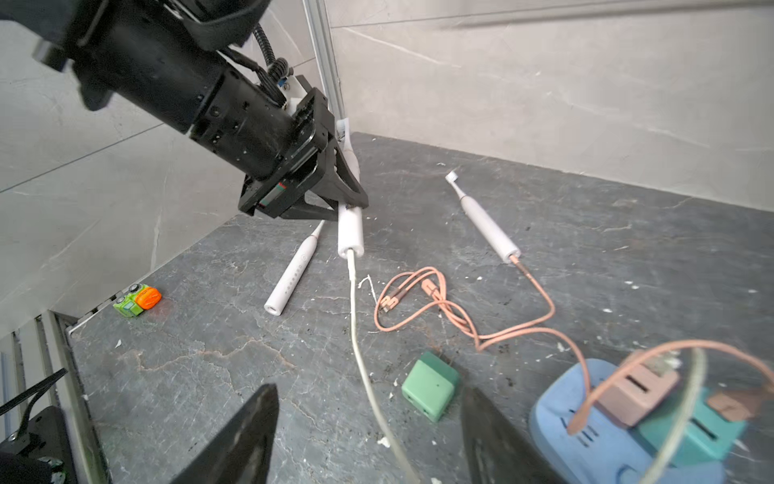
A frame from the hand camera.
| the charging plug located at (638, 392) depth value (mm) | 184 |
| side shift to align with the charging plug located at (638, 392) (mm; positive means right) | 179 |
